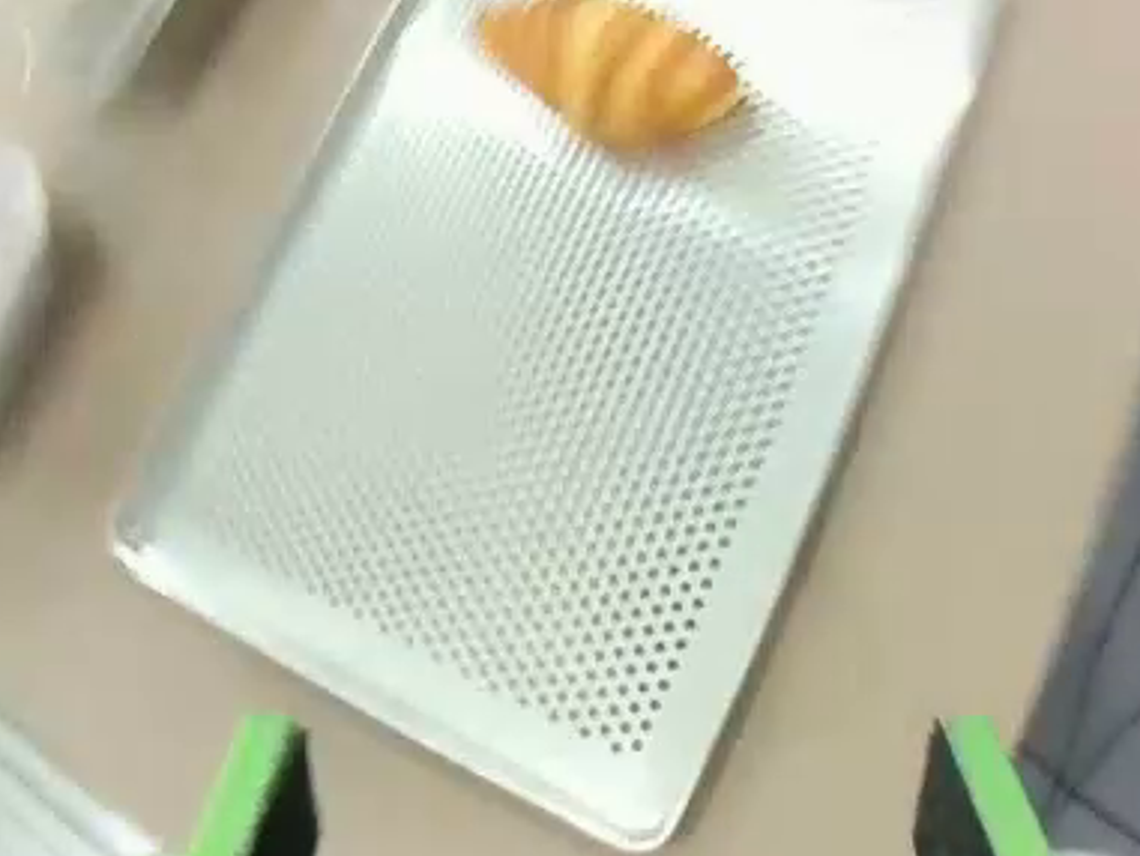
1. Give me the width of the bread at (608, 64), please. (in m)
0.063
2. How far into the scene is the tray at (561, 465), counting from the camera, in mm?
435
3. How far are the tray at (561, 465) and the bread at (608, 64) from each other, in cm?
16.9
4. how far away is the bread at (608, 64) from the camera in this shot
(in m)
0.441
